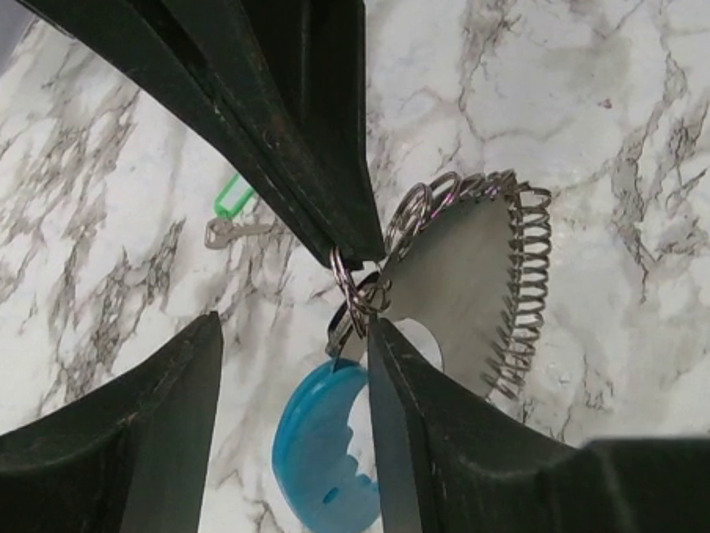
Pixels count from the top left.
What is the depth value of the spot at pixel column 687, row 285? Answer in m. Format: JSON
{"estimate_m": 0.329}

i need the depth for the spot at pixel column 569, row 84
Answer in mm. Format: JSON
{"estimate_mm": 393}

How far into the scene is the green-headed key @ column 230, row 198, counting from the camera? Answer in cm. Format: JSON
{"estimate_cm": 45.1}

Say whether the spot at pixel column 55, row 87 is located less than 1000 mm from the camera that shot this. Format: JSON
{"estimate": true}

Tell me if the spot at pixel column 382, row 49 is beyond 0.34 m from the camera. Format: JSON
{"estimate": true}

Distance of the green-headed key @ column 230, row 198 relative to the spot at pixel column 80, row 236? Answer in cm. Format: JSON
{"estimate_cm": 14.4}

